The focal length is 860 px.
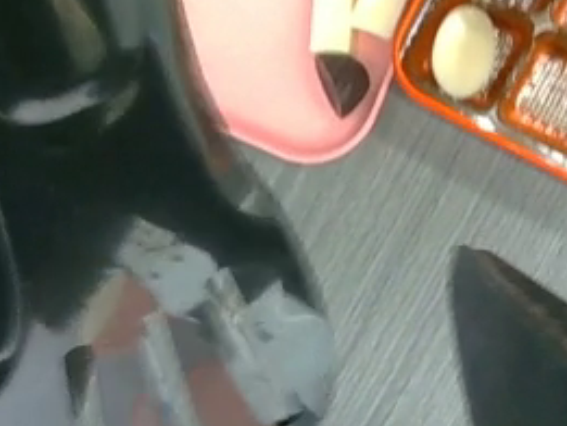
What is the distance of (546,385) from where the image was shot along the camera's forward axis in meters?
0.10

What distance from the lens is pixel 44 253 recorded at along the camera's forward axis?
0.272 feet

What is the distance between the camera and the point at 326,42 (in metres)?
0.38

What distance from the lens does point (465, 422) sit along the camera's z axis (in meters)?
0.40

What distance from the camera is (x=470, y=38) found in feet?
1.19

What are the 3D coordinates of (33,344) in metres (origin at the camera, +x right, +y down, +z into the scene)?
(-0.026, 0.013, 0.089)

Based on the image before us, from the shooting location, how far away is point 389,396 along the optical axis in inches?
16.15

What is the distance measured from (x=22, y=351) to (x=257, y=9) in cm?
33.5

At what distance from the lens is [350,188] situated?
0.41m

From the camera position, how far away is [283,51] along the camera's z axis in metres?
0.40

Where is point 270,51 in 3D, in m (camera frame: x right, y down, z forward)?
(-0.006, -0.078, 0.405)

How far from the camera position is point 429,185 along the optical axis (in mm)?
395

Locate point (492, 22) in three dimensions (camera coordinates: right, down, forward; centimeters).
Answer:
(9.0, -8.2, 36.2)
